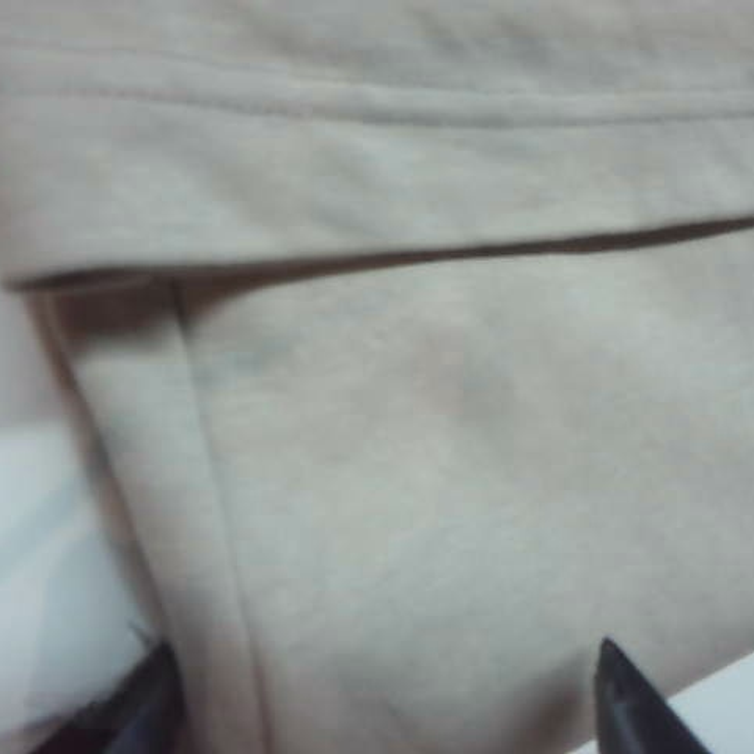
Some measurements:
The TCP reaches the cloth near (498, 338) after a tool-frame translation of 1.7 cm to the right, 2.4 cm up and 5.1 cm forward.
